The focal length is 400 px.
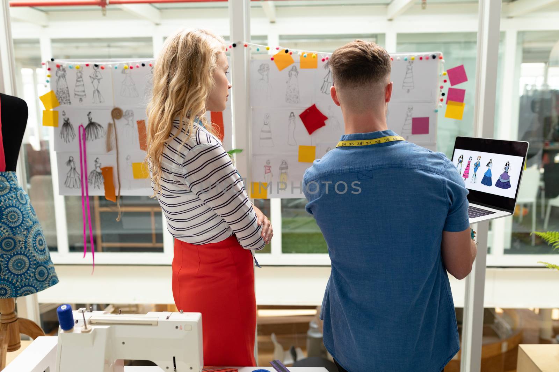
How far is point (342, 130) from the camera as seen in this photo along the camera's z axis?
1.92 metres

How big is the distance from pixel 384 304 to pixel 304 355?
1.60 metres

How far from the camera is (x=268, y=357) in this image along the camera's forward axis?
2367 millimetres

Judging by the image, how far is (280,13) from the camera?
6.75ft

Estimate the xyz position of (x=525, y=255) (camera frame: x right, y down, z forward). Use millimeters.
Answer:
(1364, 388, 2223)

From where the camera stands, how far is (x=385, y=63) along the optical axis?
3.04ft

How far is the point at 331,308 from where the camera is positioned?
1.07 m

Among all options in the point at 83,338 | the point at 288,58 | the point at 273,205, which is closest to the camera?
the point at 83,338

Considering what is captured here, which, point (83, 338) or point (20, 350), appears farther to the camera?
point (20, 350)

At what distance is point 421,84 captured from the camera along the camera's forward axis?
1.85 m

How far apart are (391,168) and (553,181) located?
1753 mm

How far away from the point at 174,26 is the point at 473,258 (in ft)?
6.06

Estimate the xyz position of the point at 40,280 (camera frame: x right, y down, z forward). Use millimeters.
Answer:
(-1010, 400, 1691)

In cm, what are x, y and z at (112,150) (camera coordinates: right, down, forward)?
(-83, -17, 198)

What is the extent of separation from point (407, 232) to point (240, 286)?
629 millimetres

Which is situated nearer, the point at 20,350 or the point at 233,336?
the point at 233,336

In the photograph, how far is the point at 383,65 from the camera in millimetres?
922

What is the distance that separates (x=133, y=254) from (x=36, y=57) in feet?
4.01

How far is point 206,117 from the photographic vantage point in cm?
186

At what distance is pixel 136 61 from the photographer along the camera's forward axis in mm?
1920

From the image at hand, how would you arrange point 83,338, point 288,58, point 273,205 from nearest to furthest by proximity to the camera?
point 83,338, point 288,58, point 273,205

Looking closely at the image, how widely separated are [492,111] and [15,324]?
238cm

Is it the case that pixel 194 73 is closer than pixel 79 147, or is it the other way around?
pixel 194 73
